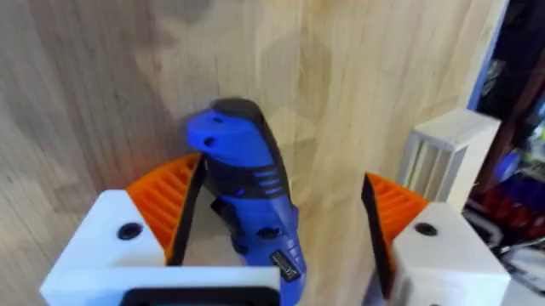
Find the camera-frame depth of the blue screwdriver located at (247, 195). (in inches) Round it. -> around 7 inches
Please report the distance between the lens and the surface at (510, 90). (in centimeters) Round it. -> around 110 centimeters
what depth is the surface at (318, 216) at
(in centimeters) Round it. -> around 32 centimeters
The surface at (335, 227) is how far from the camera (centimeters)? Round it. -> around 35 centimeters
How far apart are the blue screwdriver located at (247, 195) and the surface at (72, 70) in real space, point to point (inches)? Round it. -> around 4 inches
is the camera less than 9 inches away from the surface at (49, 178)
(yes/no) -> yes
